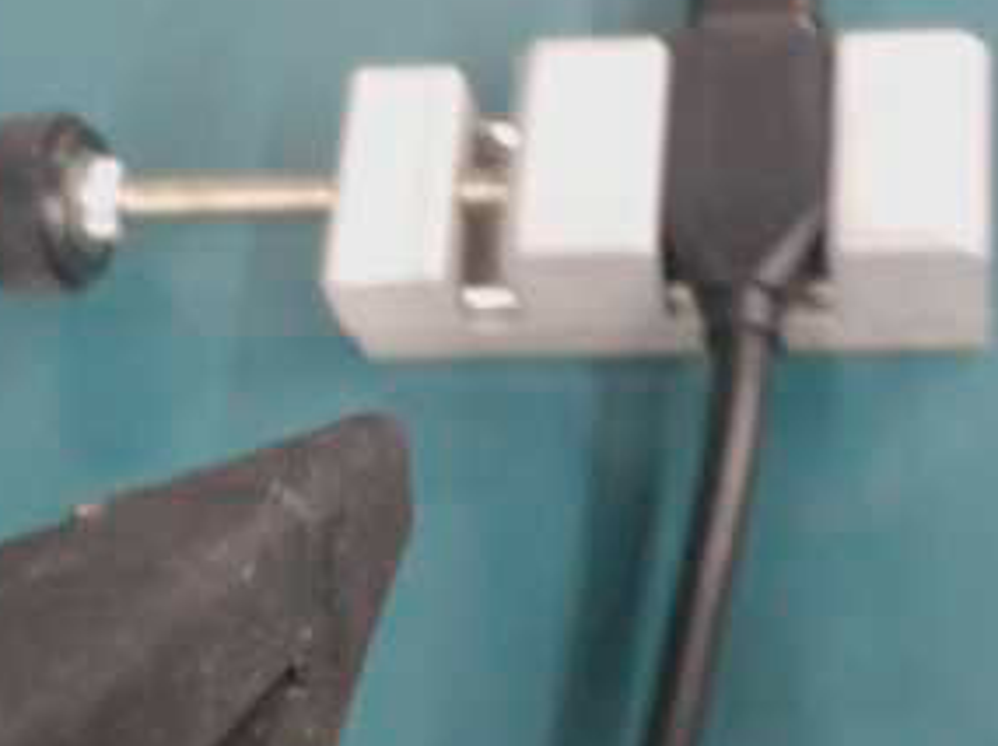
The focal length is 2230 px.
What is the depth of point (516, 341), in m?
0.229
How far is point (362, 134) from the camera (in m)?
0.229
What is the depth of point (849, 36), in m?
0.222
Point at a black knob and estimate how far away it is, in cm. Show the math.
Pixel: (36, 250)
Opposite edges: (36, 117), (42, 292)
Apparent size = sqrt((42 - 36)**2 + (292 - 117)**2) = 175 px
True size ~ 1.9 cm
Distance = focal length * true size / apparent size = 2230 * 1.9 / 175 = 24.2 cm
